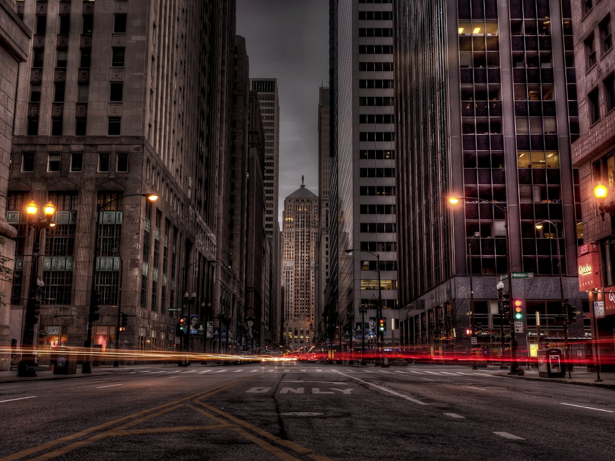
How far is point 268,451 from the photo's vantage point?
662 cm

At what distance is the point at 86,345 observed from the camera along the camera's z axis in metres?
32.1

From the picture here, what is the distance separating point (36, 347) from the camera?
3373 centimetres

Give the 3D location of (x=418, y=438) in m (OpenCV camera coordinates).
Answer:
(1.48, 2.77, 7.85)

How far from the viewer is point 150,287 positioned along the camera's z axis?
65461 millimetres

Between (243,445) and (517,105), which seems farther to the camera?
(517,105)

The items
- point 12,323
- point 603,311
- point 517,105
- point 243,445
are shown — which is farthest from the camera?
point 517,105

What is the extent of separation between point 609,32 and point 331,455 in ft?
125

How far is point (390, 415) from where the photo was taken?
10.5 meters

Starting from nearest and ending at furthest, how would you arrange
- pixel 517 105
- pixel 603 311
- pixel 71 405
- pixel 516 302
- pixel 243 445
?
pixel 243 445
pixel 71 405
pixel 603 311
pixel 516 302
pixel 517 105

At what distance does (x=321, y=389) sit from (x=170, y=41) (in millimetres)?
66599

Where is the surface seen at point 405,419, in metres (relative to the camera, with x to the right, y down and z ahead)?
(1.67, 3.20, 10.00)

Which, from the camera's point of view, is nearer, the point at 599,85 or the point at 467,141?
the point at 599,85

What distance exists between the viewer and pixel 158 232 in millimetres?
69460

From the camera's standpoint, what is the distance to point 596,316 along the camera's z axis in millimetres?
27881

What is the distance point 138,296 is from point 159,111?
2293cm

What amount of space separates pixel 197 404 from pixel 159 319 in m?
59.6

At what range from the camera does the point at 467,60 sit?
68117mm

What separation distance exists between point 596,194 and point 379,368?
2842 centimetres

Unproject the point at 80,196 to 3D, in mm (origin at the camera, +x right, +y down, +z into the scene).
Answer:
(-23214, -3523, 60094)

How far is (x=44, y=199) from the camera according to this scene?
197 feet

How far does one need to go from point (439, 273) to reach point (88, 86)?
45126mm

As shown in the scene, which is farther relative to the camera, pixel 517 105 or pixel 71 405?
pixel 517 105
